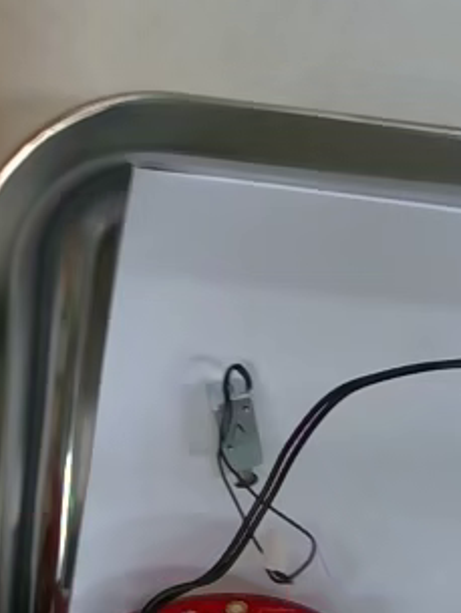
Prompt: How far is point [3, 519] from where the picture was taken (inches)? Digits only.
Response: 7.1

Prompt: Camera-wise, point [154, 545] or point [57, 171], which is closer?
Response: point [57, 171]

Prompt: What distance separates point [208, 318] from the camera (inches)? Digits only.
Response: 7.9

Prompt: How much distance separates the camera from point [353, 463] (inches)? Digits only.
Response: 8.8

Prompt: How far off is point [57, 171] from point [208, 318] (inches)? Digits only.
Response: 2.4

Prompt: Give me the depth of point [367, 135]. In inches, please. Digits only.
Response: 6.6

